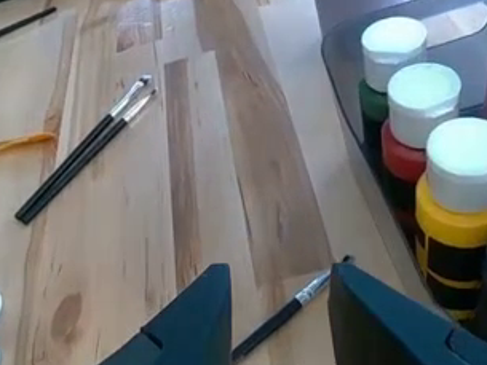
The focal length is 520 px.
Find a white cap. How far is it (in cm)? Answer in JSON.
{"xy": [425, 86], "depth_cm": 19.5}
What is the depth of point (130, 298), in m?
0.29
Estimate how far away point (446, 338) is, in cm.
7.0
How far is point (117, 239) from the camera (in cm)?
32.0
